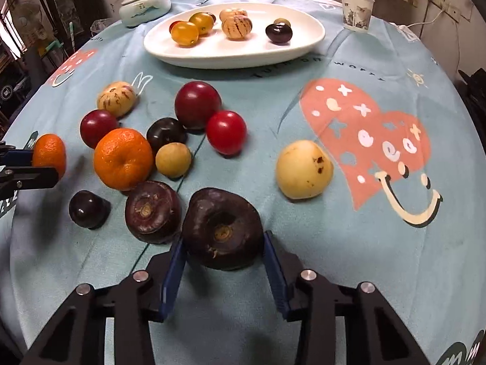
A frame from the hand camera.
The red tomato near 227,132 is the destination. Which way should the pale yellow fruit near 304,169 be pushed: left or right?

Left.

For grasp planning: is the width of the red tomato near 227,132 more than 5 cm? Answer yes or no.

No.

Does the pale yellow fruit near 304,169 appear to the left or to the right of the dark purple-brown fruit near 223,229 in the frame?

Right.

